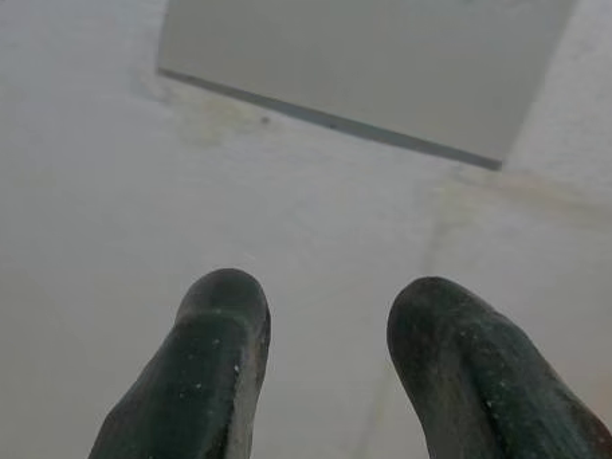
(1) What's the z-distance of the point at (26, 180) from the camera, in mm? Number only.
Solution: 470
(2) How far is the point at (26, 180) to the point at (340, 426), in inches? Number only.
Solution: 15.4
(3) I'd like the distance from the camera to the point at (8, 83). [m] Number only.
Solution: 0.441
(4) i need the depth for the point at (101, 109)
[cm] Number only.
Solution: 45.1
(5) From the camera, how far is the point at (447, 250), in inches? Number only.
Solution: 20.1
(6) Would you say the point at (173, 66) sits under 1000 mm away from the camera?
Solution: yes
